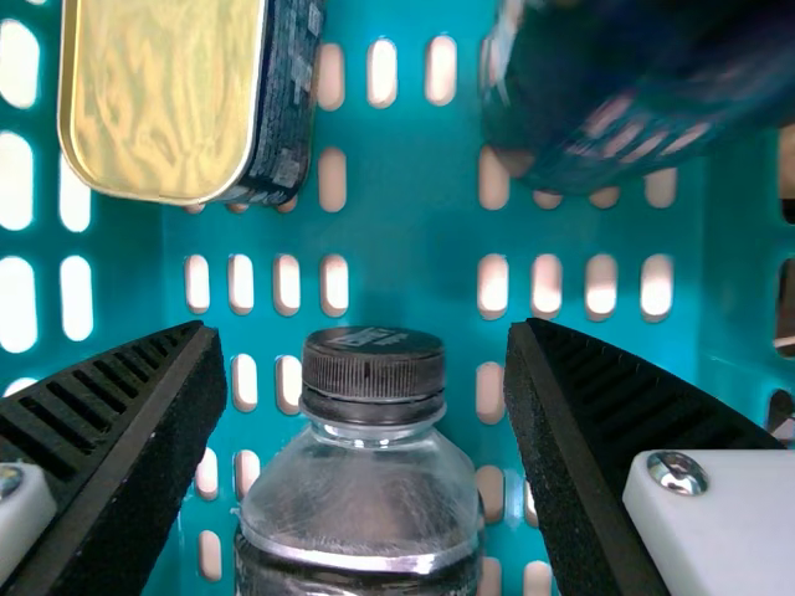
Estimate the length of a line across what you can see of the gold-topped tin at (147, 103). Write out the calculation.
Real size ≈ 7.1 cm
Endpoints: (57, 103), (313, 103)
Size in the image = 313 − 57 = 256 px
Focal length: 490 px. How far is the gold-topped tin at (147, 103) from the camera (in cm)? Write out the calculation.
Depth = focal length × real size / size in the image = 490 × 7.1 / 256 = 13.6 cm
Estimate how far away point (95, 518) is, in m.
0.065
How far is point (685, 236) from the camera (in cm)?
15.7
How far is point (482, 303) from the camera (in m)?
0.169
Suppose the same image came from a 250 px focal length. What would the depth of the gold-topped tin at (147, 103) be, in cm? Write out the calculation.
Depth = focal length × real size / size in the image = 250 × 7.1 / 256 = 6.9 cm
